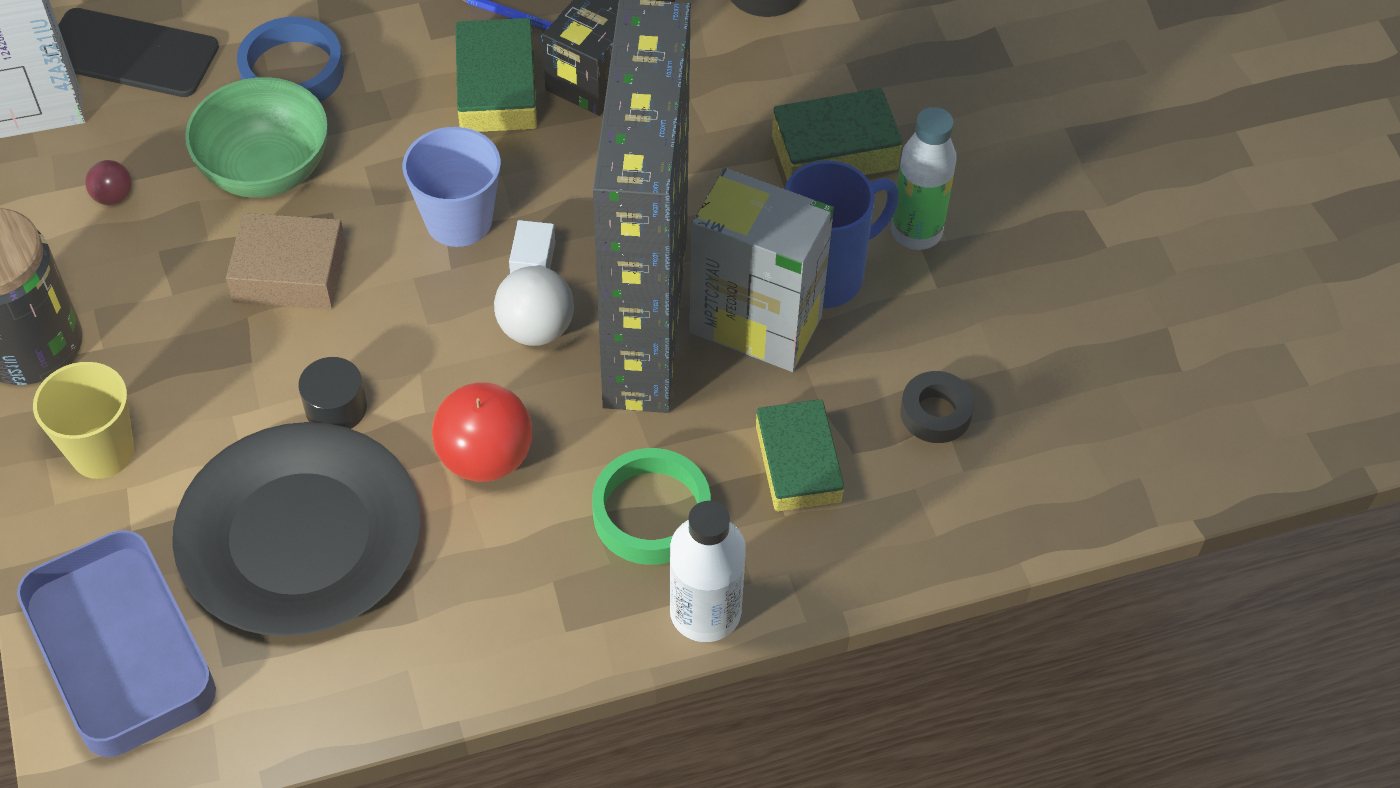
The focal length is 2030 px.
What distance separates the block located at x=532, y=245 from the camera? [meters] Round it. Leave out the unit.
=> 1.7
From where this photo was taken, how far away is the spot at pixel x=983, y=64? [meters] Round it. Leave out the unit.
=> 1.9
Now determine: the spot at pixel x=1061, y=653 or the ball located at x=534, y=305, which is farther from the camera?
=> spot at pixel x=1061, y=653
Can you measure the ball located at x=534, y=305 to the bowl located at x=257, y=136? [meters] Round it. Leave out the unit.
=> 0.4
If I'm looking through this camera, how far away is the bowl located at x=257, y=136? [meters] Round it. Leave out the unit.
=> 1.8
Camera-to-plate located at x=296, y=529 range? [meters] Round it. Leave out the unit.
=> 1.6
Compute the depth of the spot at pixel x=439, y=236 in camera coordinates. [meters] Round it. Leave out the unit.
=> 1.8
